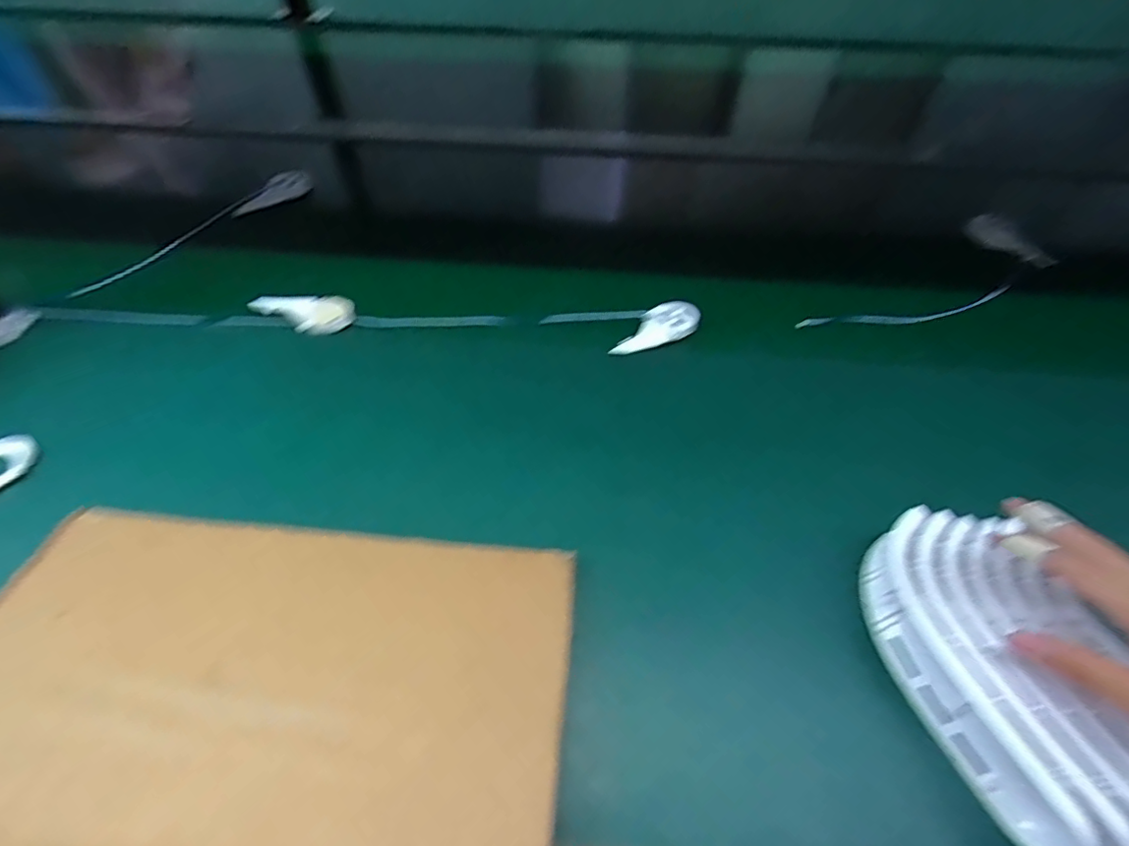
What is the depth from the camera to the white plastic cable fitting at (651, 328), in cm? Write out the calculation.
Opposite edges: (608, 351), (699, 323)
Real span across the view ≈ 9.8 cm
Span in the image = √((699 − 608)² + (351 − 323)²) = 95 px
Focal length ≈ 550 px
Distance = focal length × real span ÷ span in the image = 550 × 9.8 ÷ 95 = 56.7 cm
